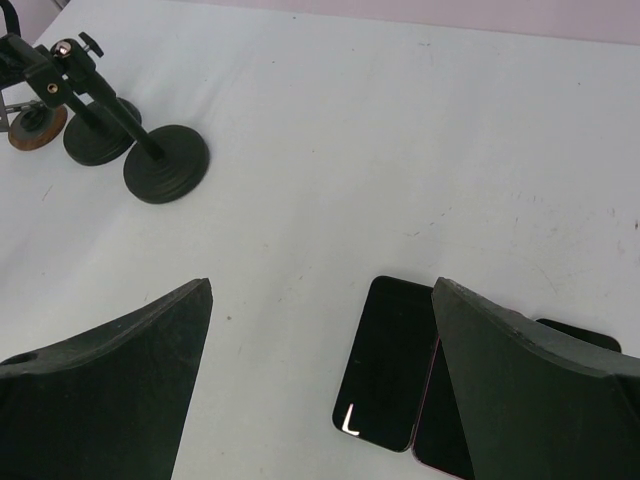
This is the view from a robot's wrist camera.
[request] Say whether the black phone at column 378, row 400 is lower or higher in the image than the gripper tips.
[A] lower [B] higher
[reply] A
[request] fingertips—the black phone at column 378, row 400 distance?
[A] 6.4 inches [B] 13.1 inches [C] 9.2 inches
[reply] C
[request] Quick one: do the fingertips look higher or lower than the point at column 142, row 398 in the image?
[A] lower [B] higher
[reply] B
